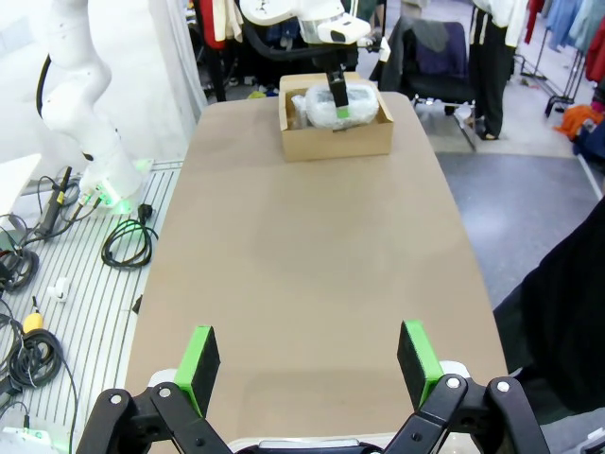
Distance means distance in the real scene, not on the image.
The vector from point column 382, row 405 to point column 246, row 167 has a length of 561 mm.
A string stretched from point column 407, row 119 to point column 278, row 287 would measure 578 mm.
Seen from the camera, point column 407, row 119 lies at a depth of 848 mm.
